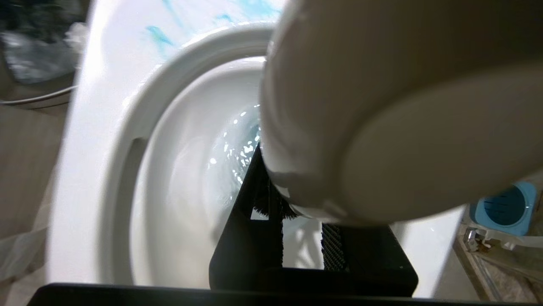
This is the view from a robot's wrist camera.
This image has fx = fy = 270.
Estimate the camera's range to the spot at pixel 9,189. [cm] 55.8 cm
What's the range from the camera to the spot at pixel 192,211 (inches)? 14.6 in
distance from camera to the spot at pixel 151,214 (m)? 0.319 m
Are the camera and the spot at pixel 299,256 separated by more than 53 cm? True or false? false
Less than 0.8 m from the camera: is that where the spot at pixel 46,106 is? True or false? true
